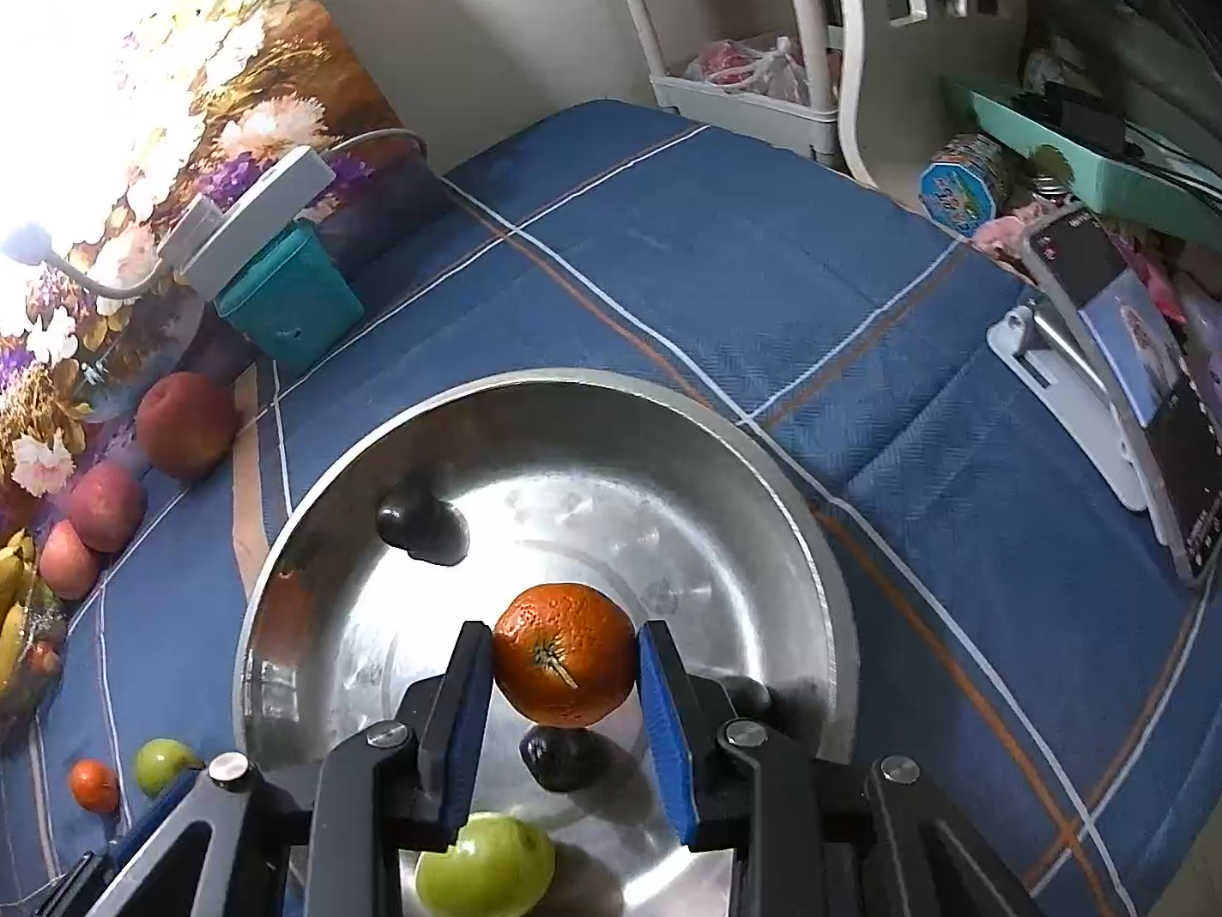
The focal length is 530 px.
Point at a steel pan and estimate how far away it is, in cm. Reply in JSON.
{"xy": [606, 482], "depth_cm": 20.6}
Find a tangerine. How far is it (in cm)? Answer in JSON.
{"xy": [563, 640], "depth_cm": 11.6}
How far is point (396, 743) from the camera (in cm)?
7.6
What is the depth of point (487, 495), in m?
0.224
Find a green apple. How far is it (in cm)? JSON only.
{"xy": [492, 877], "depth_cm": 12.3}
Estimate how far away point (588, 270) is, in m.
0.275
